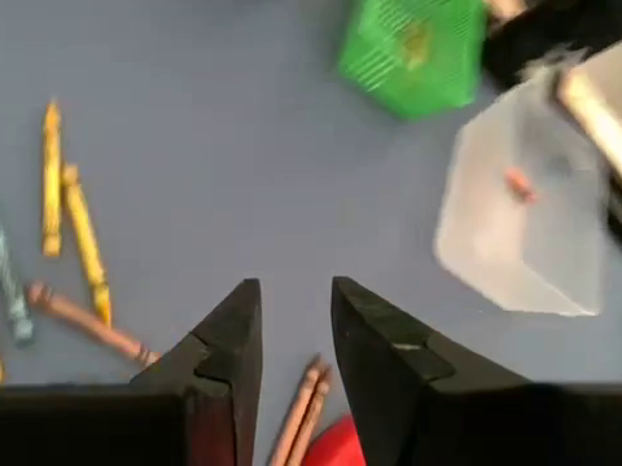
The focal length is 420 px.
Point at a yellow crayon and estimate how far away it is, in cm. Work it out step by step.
Location: (77, 205)
Endpoints: (66, 164), (109, 326)
Span in pixels = √((109 - 66)² + (326 - 164)²) = 168 px
Physical span ≈ 9.6 cm
Depth = focal length · physical span / span in pixels = 420 · 9.6 / 168 = 24.0 cm
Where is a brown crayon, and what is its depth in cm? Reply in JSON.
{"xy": [51, 302], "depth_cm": 22.1}
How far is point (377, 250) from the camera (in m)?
0.34
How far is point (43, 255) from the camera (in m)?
0.23
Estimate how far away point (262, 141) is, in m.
0.32
